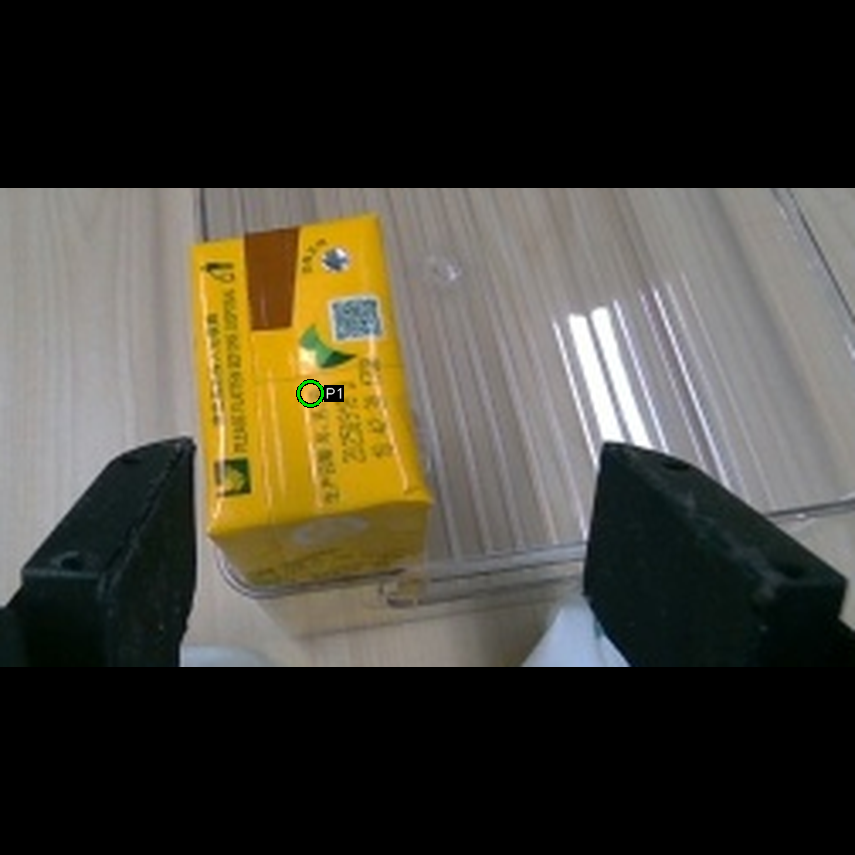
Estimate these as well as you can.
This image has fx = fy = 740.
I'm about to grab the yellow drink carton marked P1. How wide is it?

approximately 38 mm

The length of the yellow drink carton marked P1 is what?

approximately 73 mm

